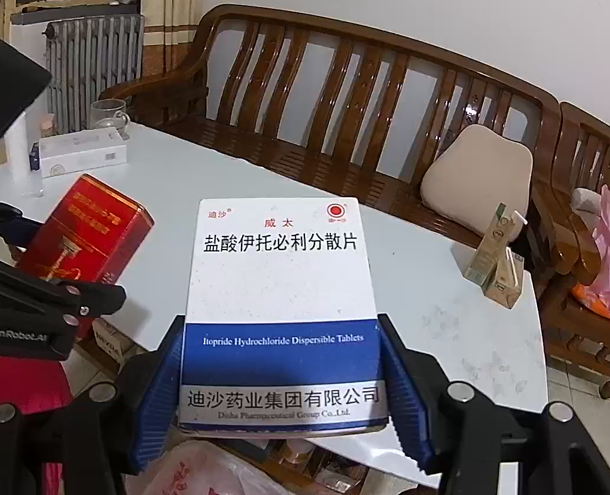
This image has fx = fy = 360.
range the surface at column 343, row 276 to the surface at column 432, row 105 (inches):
58.5
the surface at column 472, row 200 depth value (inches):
46.7
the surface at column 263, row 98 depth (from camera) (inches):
62.0
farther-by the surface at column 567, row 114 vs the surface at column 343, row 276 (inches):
39.6
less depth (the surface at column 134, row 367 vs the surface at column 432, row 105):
surface at column 134, row 367
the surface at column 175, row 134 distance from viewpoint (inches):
57.8
